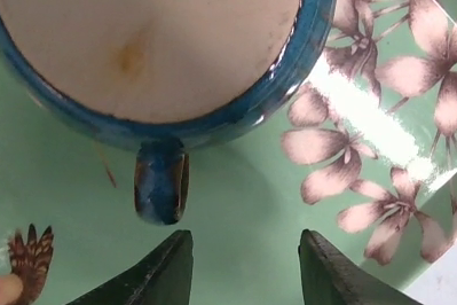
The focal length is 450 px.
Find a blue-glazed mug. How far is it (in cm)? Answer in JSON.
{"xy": [164, 32], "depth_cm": 9.2}
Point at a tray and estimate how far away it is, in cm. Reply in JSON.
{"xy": [412, 127], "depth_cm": 16.5}
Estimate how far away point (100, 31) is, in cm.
9.2
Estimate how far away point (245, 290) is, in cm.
18.4
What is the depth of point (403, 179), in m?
0.172
